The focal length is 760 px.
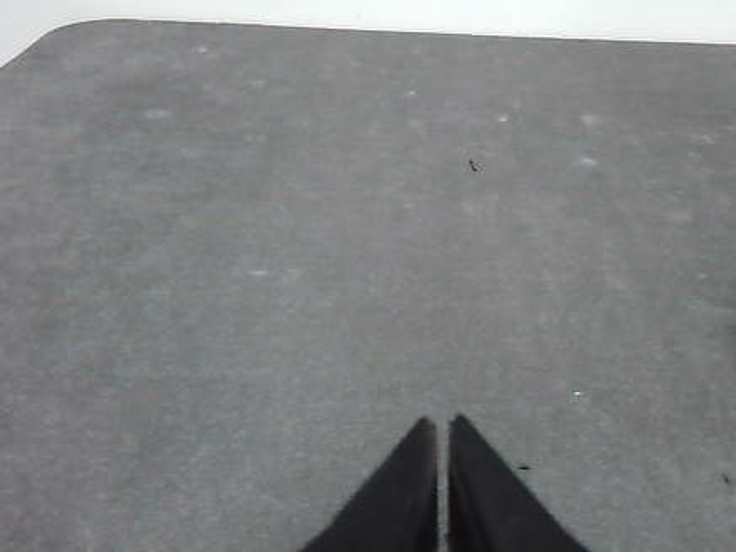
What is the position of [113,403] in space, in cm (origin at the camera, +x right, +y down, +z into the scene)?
(-9.4, 4.7, 30.0)

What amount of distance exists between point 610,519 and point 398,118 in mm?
341

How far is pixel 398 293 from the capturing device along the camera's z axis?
1.178 feet

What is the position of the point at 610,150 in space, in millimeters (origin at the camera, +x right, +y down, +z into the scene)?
(161, -84, 494)

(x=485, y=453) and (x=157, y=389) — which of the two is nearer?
(x=485, y=453)

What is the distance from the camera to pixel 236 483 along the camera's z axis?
0.268m

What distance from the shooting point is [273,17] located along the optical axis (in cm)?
68.9

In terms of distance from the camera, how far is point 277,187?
0.443m

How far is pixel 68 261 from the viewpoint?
377 millimetres

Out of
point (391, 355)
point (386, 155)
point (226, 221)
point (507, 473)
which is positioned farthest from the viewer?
point (386, 155)

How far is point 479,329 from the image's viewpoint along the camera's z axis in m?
0.338

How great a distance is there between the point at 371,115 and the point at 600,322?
25.6 centimetres

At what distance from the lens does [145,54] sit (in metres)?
0.621

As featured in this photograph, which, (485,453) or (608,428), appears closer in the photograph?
(485,453)

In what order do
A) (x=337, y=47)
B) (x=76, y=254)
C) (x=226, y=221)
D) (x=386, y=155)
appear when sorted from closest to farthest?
(x=76, y=254) → (x=226, y=221) → (x=386, y=155) → (x=337, y=47)

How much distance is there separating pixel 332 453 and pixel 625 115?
38.1 cm

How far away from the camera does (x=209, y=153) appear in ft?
1.562

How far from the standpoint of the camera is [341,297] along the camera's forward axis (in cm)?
35.6

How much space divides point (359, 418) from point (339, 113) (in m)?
0.295

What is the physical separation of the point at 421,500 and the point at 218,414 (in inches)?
8.24

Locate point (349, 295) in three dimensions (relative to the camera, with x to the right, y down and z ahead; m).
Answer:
(-0.008, 0.009, 0.357)

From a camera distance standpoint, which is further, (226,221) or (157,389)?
(226,221)

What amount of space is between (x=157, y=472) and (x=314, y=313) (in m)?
0.100
